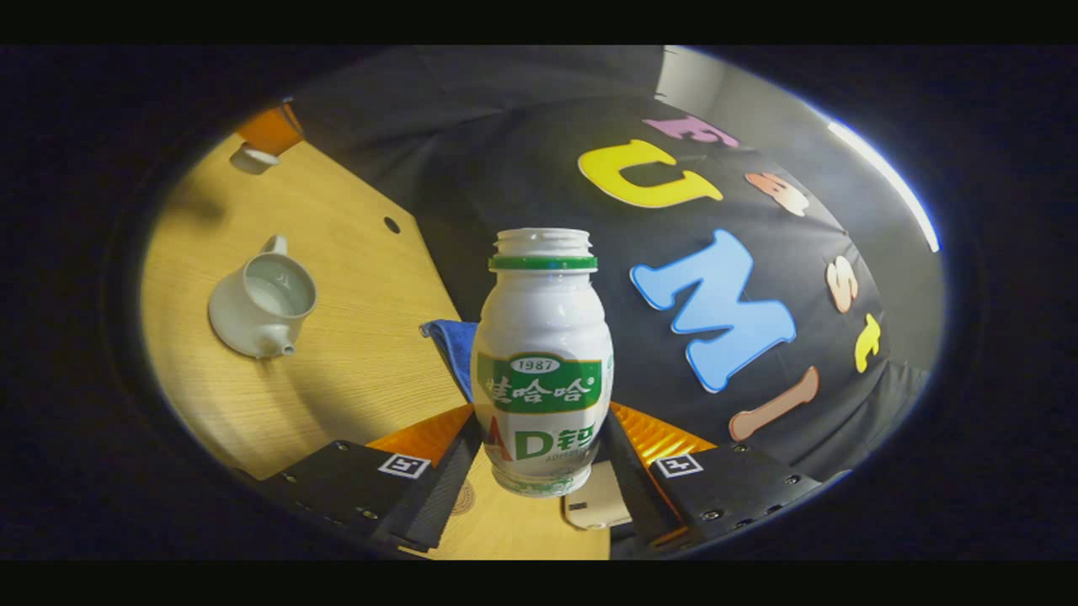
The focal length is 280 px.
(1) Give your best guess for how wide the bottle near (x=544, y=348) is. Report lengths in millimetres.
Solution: 56 millimetres.
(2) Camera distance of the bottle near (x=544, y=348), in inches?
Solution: 3.7 inches.
